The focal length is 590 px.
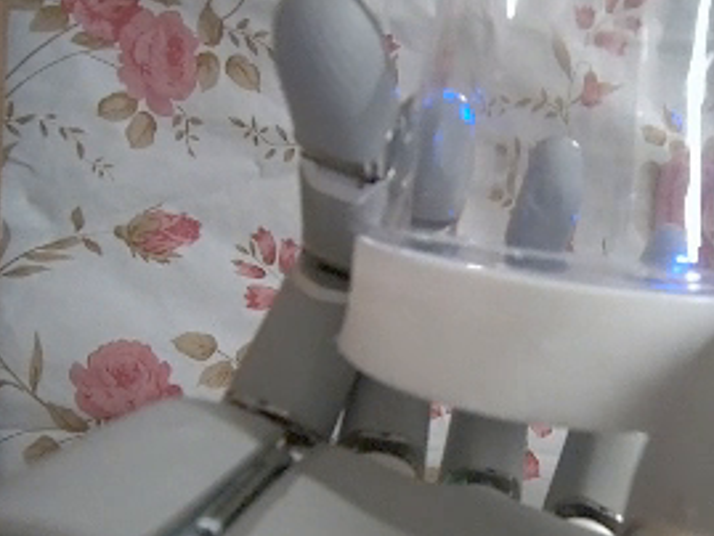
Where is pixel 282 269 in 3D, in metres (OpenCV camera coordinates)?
(-0.046, 0.003, 0.456)

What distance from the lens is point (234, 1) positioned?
0.461 metres

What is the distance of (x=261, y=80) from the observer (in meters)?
0.461

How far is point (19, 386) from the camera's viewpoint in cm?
45.5

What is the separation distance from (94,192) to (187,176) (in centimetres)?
5.8

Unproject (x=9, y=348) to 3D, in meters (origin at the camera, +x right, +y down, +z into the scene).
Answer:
(-0.208, 0.052, 0.456)

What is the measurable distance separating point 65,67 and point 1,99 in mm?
44

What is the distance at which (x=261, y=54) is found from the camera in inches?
18.10

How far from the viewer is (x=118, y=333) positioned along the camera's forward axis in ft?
1.494

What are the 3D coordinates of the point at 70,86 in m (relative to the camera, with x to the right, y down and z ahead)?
(-0.174, -0.105, 0.478)

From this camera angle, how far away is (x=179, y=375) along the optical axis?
1.468ft

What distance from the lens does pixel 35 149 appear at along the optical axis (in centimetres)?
47.6

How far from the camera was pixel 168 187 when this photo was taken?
0.470m

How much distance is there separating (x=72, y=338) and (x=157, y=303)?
5.3 centimetres

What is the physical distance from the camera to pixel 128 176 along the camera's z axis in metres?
0.472
